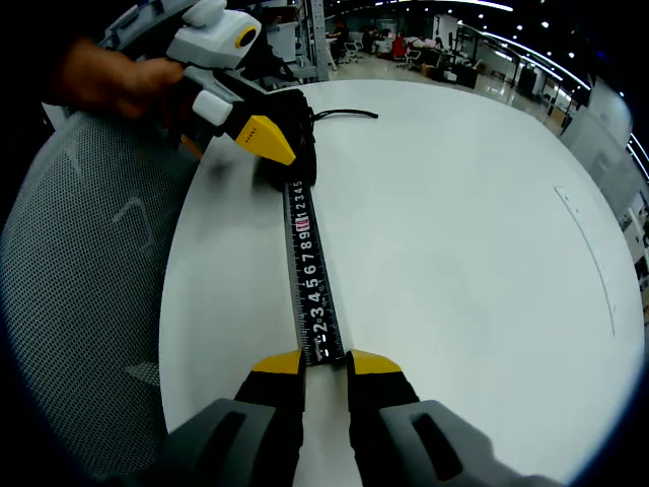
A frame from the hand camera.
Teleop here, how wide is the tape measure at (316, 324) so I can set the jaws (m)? 0.024 metres
